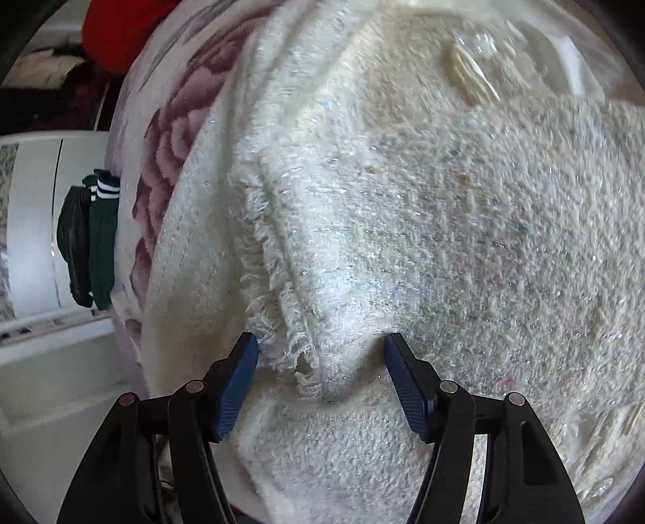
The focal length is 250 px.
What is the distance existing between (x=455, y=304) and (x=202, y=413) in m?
0.105

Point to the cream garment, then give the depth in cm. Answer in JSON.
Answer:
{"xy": [423, 225], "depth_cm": 9.3}

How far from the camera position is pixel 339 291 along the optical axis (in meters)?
0.100

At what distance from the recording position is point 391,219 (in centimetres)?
9.7

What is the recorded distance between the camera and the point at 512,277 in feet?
0.263

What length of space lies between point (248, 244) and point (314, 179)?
3.9cm

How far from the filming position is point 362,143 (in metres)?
0.092

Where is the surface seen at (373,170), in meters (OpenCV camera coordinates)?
(0.022, -0.043, 0.093)

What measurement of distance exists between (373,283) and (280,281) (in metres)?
0.038

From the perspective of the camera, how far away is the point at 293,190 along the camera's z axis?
0.093m

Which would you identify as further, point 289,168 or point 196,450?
point 289,168

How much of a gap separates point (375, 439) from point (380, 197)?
0.118m

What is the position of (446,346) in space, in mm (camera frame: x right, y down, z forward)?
(57, 32, 99)

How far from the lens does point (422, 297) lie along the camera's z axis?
3.98 inches

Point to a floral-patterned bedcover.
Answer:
[161,161]

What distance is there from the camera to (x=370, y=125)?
9.1 centimetres

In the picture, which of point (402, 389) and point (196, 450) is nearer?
point (196, 450)

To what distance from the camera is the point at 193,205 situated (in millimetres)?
120
